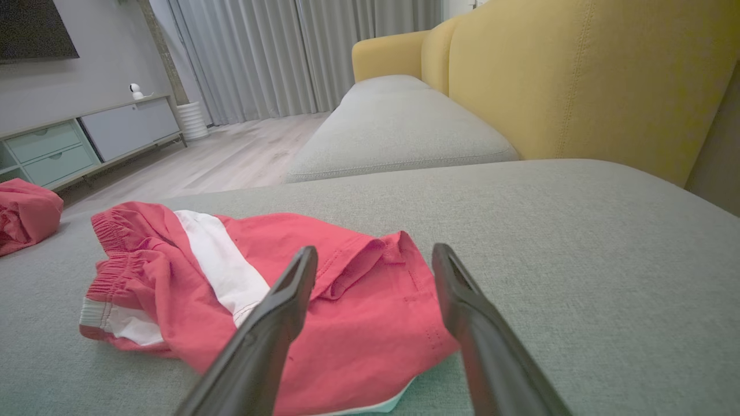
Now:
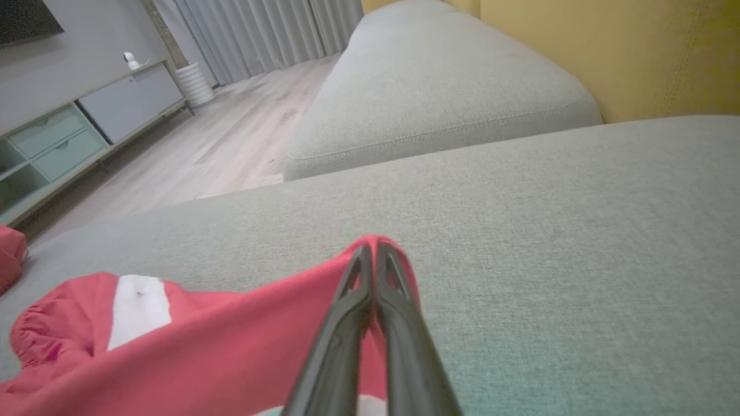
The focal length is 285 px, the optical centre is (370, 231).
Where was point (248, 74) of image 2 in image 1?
[244, 118]
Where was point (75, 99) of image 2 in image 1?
[78, 116]
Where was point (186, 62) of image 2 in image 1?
[187, 100]
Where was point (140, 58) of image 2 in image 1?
[144, 90]
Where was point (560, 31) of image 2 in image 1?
[497, 107]
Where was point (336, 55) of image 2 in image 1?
[327, 112]
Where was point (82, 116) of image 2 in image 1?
[81, 132]
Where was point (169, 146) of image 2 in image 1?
[159, 171]
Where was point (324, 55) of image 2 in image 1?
[316, 112]
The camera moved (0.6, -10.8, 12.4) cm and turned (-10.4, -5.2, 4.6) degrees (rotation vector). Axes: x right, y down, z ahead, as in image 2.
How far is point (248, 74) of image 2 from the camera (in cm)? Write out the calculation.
Match in image 1: (244, 118)
Lens distortion: small
With the camera's turn undone = (244, 118) rotated by (10.4, 5.2, -4.6) degrees = (253, 69)
Disparity in x = 253 - 248 = 5 px, too small to triangulate
Depth ≈ 342.5 cm
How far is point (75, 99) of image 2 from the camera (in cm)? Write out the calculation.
Match in image 1: (78, 116)
Lens distortion: too large to triangulate
Depth ≈ 165.6 cm
